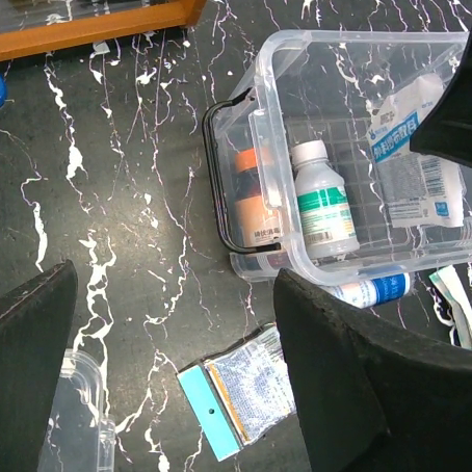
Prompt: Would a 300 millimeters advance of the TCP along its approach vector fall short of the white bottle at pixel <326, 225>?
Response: No.

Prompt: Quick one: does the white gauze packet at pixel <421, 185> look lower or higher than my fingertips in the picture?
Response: Higher.

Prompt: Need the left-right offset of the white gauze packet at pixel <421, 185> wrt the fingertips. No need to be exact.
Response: 8 inches right.

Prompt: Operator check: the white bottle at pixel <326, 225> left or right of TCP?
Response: Right.

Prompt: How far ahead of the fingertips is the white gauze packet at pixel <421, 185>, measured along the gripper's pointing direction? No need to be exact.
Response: 6 inches.

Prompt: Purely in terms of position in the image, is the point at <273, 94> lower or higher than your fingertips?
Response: Higher.

